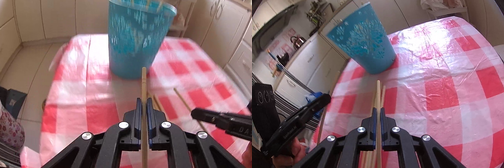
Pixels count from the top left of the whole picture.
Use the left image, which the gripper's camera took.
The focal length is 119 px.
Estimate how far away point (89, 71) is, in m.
0.248
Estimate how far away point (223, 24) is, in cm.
71.3
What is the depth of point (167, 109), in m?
0.223
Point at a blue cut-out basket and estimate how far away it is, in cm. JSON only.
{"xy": [137, 38], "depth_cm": 18.6}
